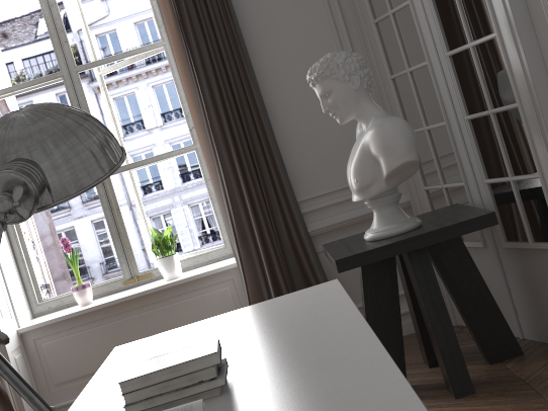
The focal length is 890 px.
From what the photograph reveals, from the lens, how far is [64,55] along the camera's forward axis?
6016mm

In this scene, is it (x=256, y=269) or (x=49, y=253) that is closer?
(x=256, y=269)

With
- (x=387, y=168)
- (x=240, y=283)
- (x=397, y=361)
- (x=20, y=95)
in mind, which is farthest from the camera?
(x=20, y=95)

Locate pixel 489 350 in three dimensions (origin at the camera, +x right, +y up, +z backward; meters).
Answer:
(1.04, -0.70, -4.37)

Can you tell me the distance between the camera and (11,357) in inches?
216

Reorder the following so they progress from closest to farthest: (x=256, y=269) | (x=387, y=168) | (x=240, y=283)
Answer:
(x=387, y=168) → (x=256, y=269) → (x=240, y=283)

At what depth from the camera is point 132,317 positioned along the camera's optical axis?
19.0 ft

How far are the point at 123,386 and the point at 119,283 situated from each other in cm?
391

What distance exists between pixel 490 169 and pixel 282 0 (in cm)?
175

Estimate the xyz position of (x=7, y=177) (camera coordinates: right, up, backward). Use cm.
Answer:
(-32, 3, -106)

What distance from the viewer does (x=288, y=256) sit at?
529 cm

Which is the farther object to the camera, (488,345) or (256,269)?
(256,269)

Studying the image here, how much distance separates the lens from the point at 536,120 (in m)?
3.88

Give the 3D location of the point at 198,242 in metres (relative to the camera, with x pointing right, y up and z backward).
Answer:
(-0.76, -0.37, -8.98)

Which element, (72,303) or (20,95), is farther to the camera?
(20,95)

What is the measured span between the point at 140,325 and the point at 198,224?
10.6 feet

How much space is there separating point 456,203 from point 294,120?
1191mm

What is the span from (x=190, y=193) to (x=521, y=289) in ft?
16.2

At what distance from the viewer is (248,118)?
17.2 ft

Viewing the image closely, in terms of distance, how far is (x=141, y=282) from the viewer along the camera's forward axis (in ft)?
20.0

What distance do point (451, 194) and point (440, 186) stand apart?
88mm

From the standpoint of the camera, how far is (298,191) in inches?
214

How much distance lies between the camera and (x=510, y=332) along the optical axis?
4.36 m
